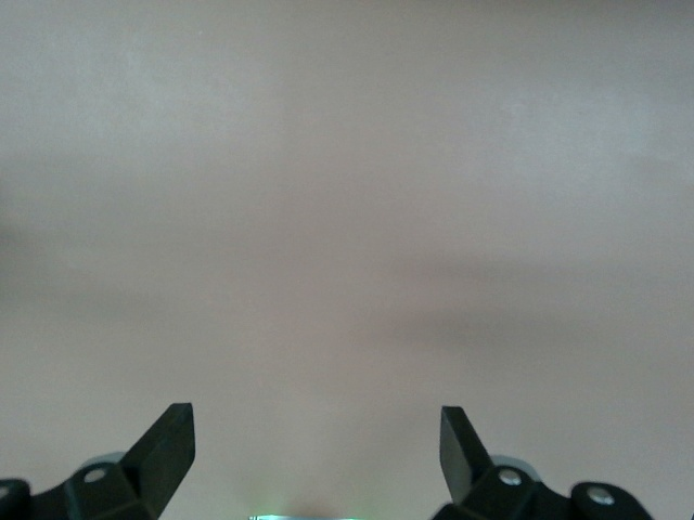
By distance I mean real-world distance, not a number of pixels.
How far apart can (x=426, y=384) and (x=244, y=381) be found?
0.900ft

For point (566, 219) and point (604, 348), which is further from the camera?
point (604, 348)

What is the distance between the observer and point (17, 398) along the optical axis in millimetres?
608

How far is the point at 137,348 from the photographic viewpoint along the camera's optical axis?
600mm

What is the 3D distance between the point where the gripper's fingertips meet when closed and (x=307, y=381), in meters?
0.482

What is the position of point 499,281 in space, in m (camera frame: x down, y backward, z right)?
(0.028, -0.606, 0.216)

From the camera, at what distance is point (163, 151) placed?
537mm

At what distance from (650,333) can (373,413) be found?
444 mm

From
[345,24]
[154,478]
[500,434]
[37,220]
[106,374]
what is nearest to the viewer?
[154,478]

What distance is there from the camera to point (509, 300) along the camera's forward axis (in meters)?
0.614

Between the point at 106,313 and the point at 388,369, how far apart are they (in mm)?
412

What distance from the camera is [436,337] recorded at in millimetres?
622

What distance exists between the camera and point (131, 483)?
4.30 inches

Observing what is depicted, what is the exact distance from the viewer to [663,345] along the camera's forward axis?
25.45 inches

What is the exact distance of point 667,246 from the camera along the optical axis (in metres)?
0.607

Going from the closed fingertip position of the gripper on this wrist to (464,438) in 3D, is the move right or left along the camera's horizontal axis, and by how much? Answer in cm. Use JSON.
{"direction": "right", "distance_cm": 4.5}

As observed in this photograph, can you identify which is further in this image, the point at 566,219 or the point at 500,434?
the point at 500,434

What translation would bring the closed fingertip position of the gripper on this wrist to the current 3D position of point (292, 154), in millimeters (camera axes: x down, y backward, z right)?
(-200, -383, -64)

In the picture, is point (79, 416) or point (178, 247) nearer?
point (178, 247)

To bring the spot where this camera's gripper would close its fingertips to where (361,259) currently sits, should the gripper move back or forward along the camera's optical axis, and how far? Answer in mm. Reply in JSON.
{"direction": "forward", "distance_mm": 423}

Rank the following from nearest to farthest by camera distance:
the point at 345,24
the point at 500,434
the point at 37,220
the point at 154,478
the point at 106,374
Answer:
the point at 154,478 → the point at 345,24 → the point at 37,220 → the point at 106,374 → the point at 500,434

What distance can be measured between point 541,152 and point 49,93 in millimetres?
635

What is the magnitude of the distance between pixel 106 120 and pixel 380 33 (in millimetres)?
360

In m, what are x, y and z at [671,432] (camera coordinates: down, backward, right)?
(0.283, -0.688, 0.533)

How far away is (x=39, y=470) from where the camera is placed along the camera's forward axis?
2.096 ft

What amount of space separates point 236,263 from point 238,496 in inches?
15.31

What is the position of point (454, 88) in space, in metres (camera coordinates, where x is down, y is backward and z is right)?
(-0.224, -0.538, 0.135)
